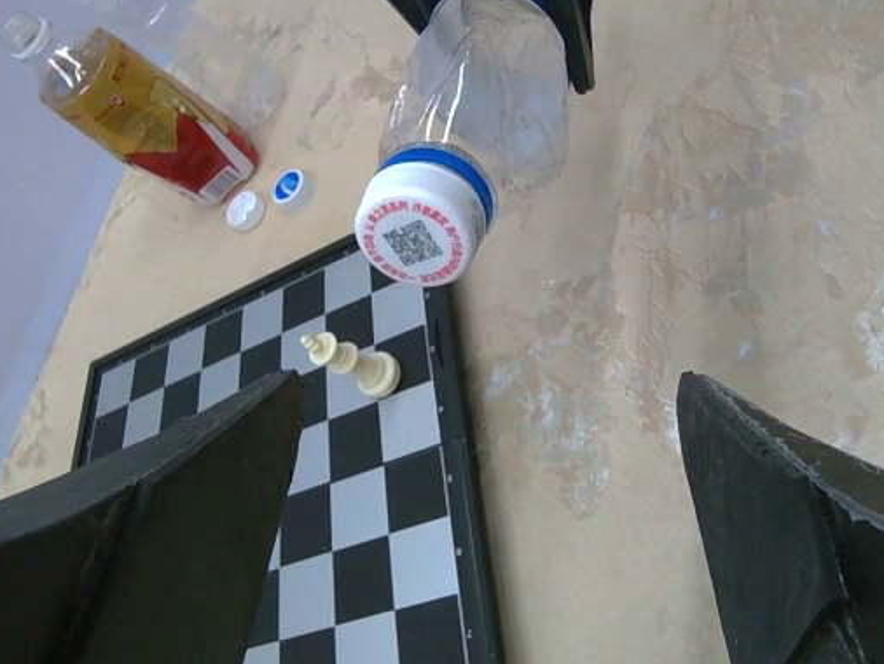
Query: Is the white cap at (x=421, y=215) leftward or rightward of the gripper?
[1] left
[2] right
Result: [1] left
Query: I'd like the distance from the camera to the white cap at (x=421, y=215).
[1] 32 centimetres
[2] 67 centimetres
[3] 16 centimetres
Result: [3] 16 centimetres
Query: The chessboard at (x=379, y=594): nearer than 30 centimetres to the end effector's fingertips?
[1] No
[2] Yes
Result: [2] Yes
